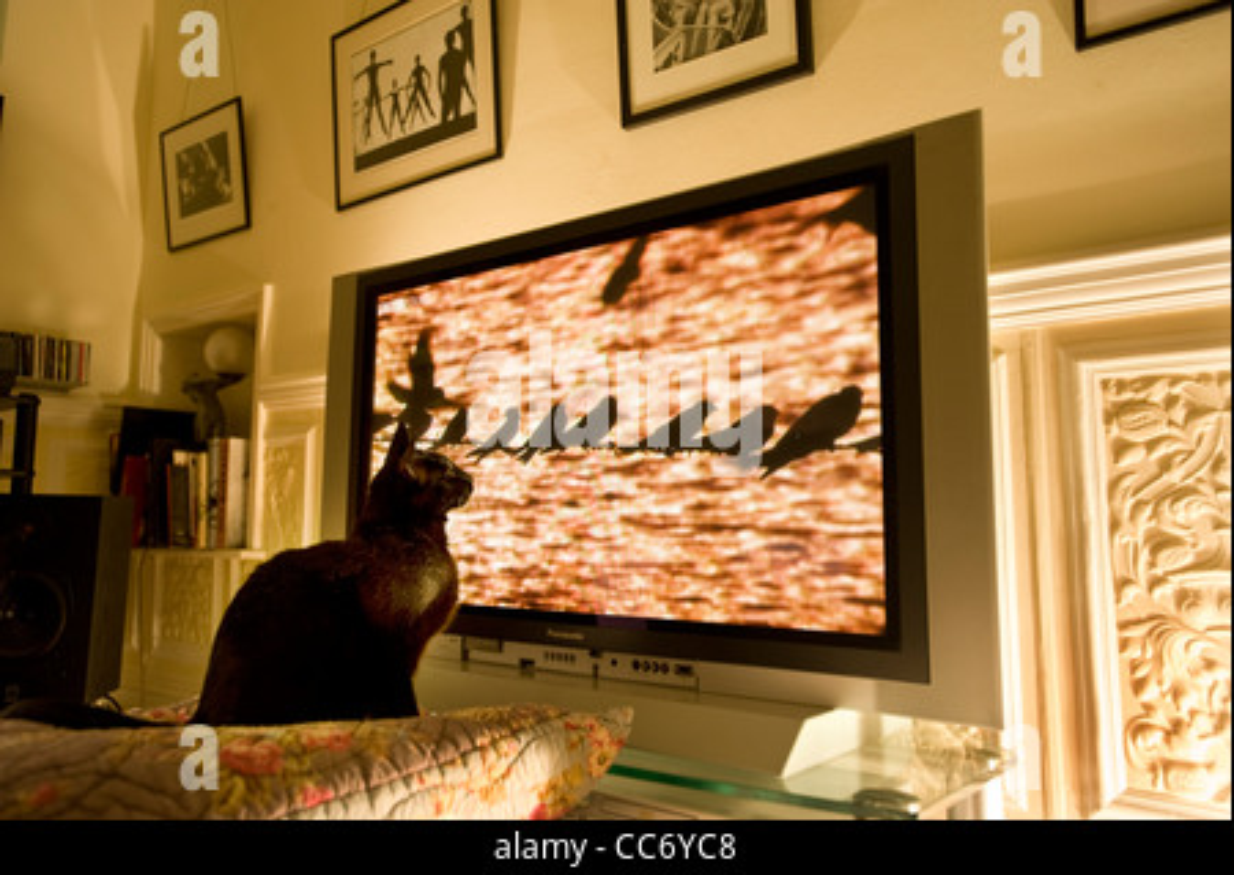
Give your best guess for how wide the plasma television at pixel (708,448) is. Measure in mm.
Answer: 1033mm.
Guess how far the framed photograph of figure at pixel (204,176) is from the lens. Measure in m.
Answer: 3.371m.
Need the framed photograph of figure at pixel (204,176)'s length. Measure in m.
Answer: 0.441m.
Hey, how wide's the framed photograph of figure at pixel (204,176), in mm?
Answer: 273mm.
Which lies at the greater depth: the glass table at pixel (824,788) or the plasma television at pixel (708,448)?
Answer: The plasma television.
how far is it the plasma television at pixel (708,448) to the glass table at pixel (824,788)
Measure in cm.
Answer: 53.4cm.
